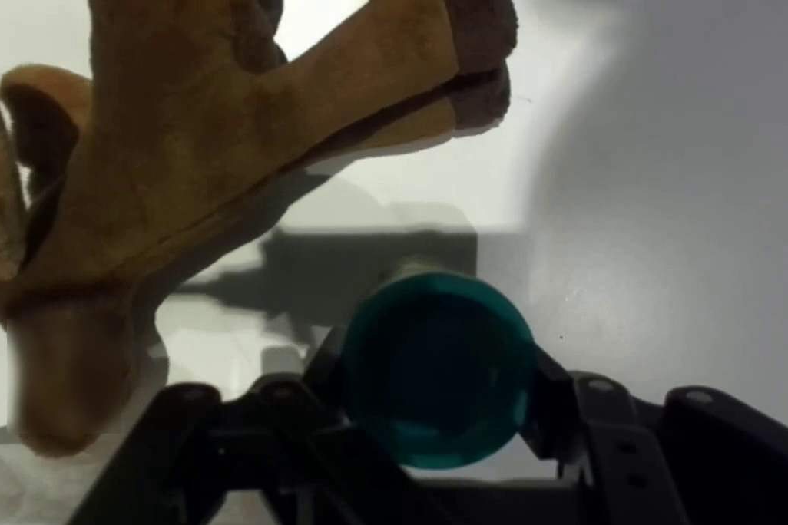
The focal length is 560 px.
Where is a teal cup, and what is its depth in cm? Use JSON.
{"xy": [438, 368], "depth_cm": 14.9}
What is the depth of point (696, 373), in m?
0.21
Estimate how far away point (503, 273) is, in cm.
20.5
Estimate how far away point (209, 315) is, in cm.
21.6
